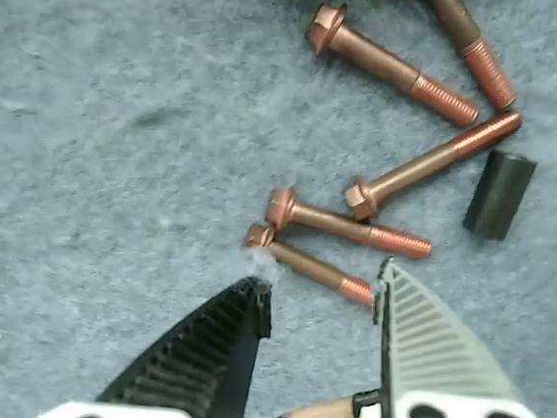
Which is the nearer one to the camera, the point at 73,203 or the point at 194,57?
the point at 194,57

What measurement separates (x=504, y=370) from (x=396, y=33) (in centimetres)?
16.6

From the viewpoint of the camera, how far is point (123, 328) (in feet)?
0.723

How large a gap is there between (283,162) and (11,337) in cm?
16.5

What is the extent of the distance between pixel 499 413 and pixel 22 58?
0.679 ft

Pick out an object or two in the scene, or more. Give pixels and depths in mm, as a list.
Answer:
- lone sleeve (500, 193): 173 mm

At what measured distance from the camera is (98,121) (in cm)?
19.1

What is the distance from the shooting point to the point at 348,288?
19.7 centimetres

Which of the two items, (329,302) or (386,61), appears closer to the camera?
(386,61)

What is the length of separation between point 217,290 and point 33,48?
0.129m

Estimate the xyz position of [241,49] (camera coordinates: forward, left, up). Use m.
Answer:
(0.179, 0.015, 0.064)

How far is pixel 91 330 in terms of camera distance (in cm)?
22.2

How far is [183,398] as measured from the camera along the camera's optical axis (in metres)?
0.084

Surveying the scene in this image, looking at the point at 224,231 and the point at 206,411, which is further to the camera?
the point at 224,231

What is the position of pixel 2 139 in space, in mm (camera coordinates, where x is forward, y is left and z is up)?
(197, 120, 30)

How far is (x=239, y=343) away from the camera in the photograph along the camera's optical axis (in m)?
0.104

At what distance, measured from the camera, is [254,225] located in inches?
7.69

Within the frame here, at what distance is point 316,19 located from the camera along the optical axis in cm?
16.1
